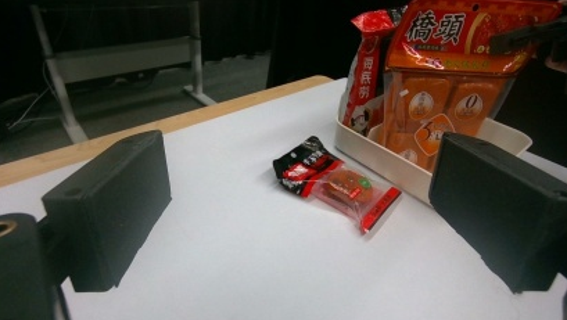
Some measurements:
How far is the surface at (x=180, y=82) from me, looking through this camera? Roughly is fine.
Estimated at 87 in.
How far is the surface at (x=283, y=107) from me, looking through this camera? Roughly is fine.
Estimated at 23 in.
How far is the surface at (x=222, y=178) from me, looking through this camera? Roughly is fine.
Estimated at 16 in.
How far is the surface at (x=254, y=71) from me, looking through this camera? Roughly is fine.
Estimated at 101 in.
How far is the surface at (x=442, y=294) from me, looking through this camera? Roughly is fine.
Estimated at 12 in.
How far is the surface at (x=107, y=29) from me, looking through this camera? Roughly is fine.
Estimated at 71 in.
